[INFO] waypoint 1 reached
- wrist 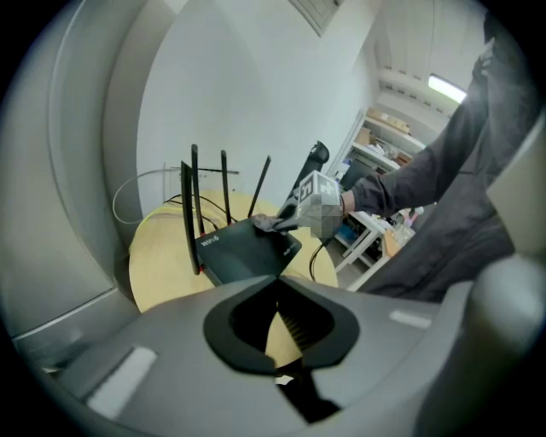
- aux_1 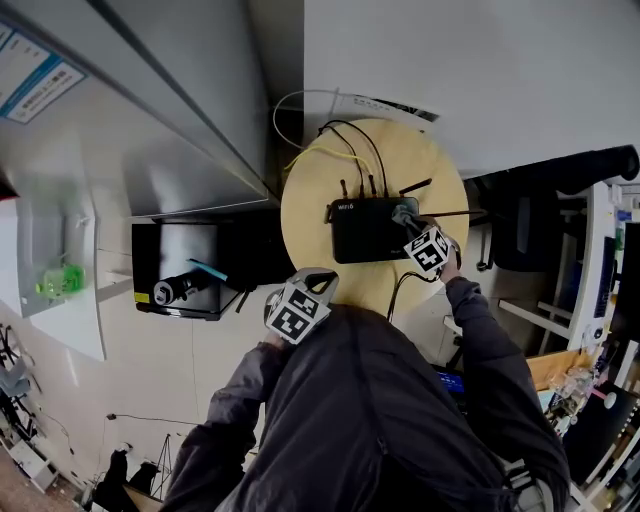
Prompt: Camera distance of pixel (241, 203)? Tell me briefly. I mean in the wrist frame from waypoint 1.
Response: 51.3 cm, roughly.

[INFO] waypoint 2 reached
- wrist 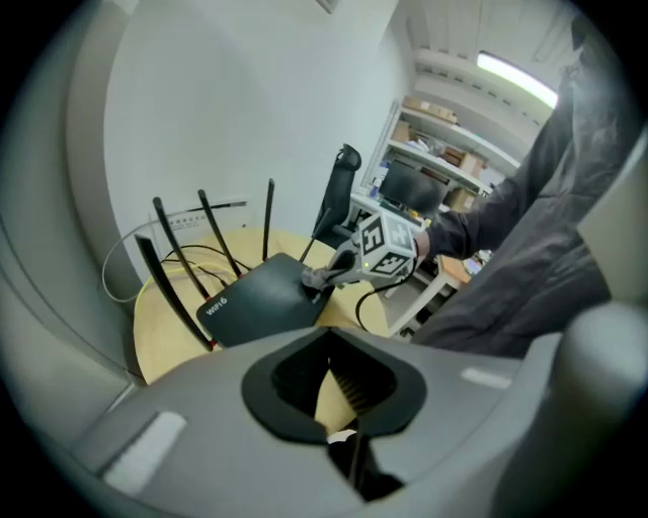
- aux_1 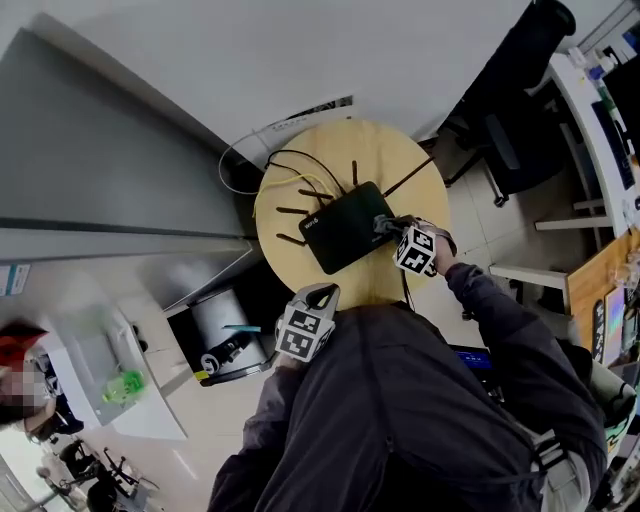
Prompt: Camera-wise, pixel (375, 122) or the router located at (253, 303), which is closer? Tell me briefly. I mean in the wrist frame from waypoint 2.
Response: The router located at (253, 303), it seems.

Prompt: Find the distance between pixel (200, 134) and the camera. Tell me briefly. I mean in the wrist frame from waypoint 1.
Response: Looks like 35.9 cm.

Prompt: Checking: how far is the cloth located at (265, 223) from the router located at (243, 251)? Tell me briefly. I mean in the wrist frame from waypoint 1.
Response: roughly 10.8 cm

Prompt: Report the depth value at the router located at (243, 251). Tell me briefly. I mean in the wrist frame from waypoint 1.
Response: Around 27.3 cm.

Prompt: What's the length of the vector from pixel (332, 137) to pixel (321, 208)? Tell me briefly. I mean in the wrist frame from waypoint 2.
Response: About 46.2 cm, straight-line.

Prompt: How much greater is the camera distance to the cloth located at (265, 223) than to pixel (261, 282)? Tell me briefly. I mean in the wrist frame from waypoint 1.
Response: That's about 25.8 cm.

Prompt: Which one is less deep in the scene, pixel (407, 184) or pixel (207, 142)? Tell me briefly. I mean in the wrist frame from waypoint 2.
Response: It looks like pixel (207, 142) is nearer.

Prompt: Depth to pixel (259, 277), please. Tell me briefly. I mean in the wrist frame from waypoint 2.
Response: About 30.2 cm.

